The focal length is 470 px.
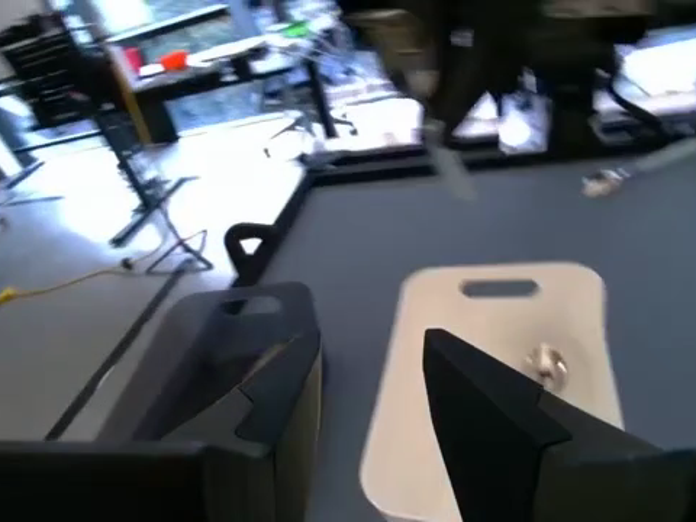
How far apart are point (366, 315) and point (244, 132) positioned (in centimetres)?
328.8

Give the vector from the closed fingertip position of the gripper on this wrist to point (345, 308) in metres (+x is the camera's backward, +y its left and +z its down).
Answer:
(-0.376, 0.008, 0.029)

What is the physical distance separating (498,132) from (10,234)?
3.591m

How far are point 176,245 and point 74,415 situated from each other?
3.397 ft

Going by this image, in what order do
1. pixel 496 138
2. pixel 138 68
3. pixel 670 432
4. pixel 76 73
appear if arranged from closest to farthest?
pixel 670 432, pixel 496 138, pixel 76 73, pixel 138 68

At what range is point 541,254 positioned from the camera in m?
0.478

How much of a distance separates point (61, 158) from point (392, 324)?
434.5 cm

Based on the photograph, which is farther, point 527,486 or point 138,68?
point 138,68

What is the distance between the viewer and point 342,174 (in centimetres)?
70.5

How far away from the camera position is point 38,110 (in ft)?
7.092

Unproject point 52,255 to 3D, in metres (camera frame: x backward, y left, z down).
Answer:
(-2.723, 1.772, -0.031)

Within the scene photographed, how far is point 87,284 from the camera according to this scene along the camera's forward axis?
2.351m

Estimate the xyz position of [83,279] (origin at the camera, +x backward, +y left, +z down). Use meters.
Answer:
(-2.402, 1.397, 0.096)

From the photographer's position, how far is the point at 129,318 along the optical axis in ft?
6.614

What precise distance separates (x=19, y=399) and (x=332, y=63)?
2.014 m

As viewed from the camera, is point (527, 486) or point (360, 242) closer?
point (527, 486)

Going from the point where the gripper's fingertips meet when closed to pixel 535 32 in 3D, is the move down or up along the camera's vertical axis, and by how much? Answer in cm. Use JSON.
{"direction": "up", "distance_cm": 14.0}

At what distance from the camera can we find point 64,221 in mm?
3113

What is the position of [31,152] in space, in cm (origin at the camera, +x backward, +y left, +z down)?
(-399.9, 280.0, -95.5)

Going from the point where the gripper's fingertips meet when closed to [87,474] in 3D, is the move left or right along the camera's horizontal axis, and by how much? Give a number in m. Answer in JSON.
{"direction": "left", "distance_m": 0.025}

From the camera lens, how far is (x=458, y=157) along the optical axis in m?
0.647

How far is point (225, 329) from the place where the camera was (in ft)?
1.475

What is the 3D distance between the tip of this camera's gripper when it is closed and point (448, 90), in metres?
0.187

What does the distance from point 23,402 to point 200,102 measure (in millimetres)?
2457

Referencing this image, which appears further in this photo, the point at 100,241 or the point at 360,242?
the point at 100,241

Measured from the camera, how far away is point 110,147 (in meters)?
2.632

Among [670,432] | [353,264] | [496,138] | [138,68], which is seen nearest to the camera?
[670,432]
